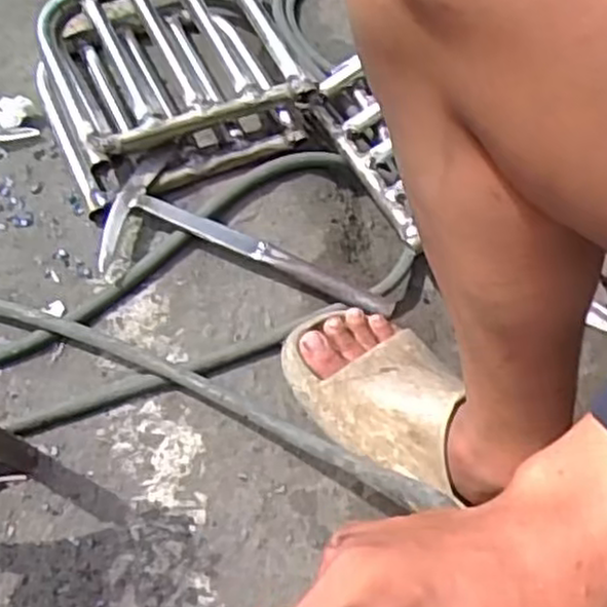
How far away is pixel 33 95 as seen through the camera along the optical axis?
845 mm

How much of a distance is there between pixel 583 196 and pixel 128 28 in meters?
0.687

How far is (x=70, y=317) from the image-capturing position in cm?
70.2

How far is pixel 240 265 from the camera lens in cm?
75.1

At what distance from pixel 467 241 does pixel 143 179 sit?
44.1 centimetres

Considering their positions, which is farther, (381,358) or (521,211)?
(381,358)

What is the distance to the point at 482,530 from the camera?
0.884ft

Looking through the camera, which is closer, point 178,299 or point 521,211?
point 521,211

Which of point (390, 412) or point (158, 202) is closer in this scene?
point (390, 412)

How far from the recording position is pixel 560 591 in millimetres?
251

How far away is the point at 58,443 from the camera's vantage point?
2.149ft

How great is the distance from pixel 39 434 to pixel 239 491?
0.178 m

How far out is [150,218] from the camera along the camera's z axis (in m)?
0.760

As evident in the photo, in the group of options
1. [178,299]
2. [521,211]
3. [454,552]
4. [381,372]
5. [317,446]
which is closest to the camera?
[454,552]

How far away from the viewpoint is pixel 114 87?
0.828 m

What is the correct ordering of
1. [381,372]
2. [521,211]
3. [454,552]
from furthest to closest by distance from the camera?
[381,372] → [521,211] → [454,552]

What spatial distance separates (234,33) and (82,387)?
0.471 meters

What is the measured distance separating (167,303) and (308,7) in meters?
0.513

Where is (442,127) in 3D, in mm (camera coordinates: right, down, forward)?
(66, -84, 364)

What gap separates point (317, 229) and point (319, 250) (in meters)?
0.026

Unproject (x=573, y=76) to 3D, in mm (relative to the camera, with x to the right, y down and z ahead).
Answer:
(106, -89, 298)

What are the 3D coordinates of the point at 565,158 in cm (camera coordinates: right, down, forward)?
(11.2, -6.2, 32.4)

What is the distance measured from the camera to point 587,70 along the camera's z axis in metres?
0.295
